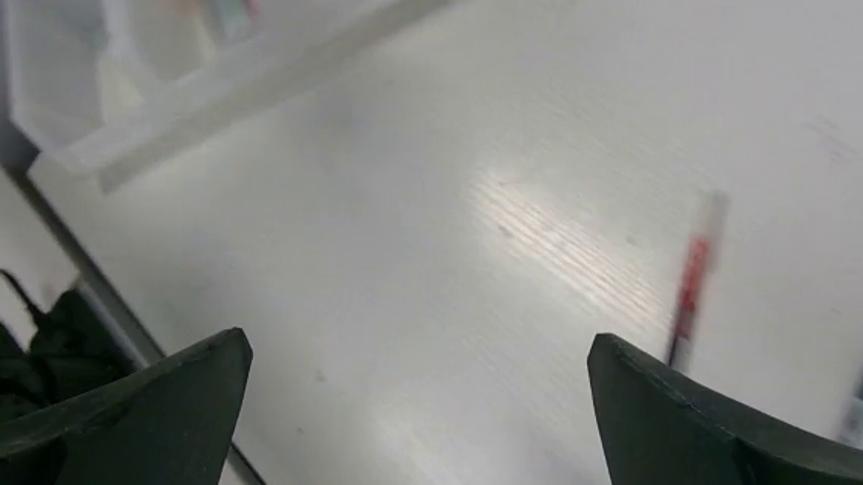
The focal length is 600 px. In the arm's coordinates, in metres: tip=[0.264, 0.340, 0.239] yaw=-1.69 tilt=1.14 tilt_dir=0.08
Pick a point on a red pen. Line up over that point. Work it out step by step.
Red pen: pixel (705, 243)
Spot straight below the gripper: (583, 381)
Offset right in the image ≈ 0.071 m
Offset up in the image ≈ 0.074 m
Image right, in the arm's axes = (cos(yaw), sin(yaw)) = (cos(-1.69), sin(-1.69)) = (-0.119, -0.993)
Image up, in the arm's axes = (-sin(yaw), cos(yaw)) = (0.993, -0.119)
Move = offset right * image right + offset up * image up = 0.071 * (-0.119, -0.993) + 0.074 * (0.993, -0.119) = (0.065, -0.079) m
Target = tip + move = (0.264, 0.340) + (0.065, -0.079) = (0.329, 0.261) m
Distance to move = sqrt(0.065^2 + (-0.079)^2) = 0.102 m
Already lined up (within 0.02 m)? 0.102 >= 0.02, so no
